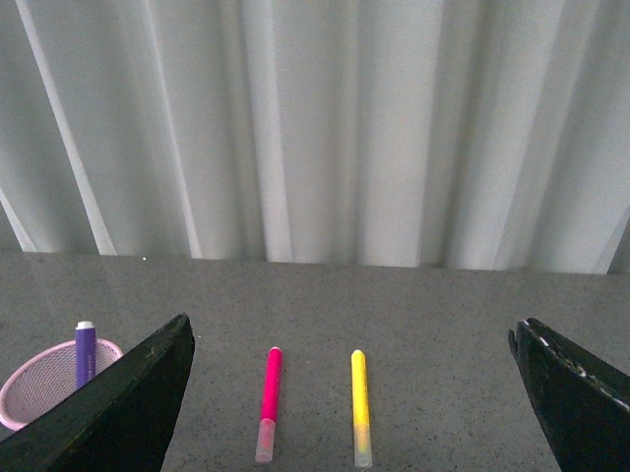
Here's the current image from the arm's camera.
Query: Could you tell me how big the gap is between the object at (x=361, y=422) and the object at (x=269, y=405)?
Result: 7.6 cm
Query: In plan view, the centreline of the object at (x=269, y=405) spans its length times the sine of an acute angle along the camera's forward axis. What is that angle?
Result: 89 deg
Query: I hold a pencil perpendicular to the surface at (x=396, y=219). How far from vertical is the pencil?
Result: 86 deg
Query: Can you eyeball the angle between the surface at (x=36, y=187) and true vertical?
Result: 5 deg
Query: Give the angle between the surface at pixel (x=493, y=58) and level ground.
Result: 88 deg
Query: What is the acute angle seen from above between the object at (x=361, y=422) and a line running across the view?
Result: 87 deg
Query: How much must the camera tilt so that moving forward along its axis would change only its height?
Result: 62 deg
